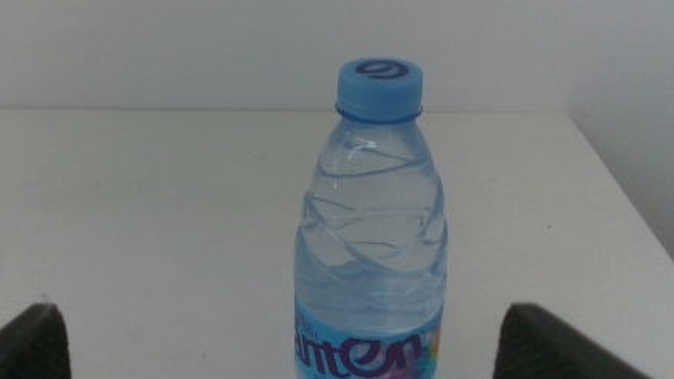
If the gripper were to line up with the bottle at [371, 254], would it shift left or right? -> right
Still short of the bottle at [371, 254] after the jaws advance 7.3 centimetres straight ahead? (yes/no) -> yes
